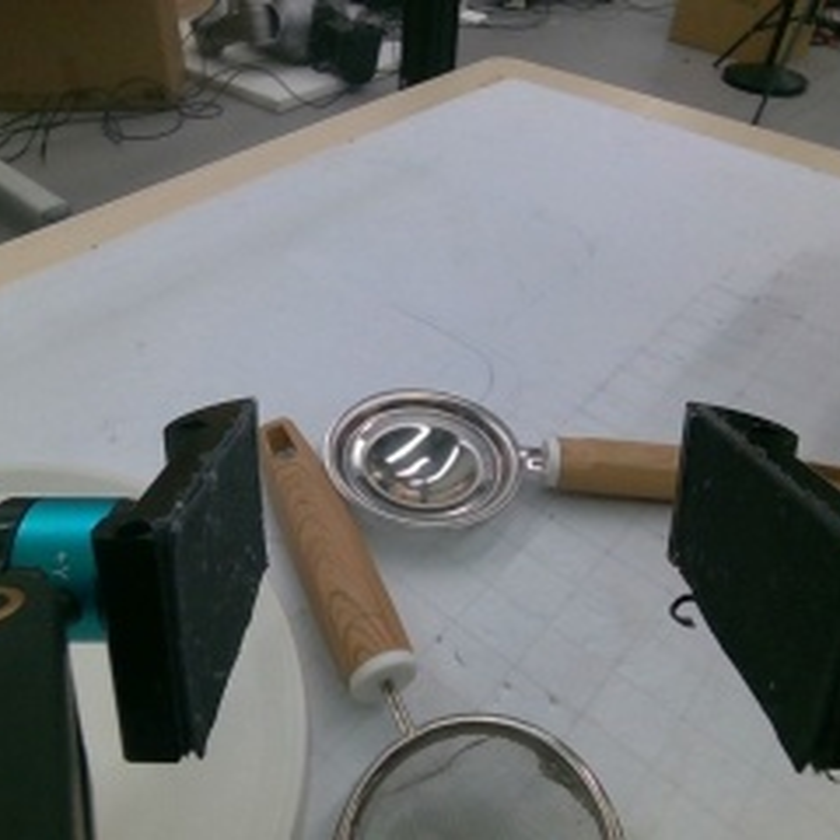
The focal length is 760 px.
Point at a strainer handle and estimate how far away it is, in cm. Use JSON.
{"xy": [330, 554], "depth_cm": 23.5}
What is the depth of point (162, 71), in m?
2.11
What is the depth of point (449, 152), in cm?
51.8
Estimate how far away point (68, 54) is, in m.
2.04
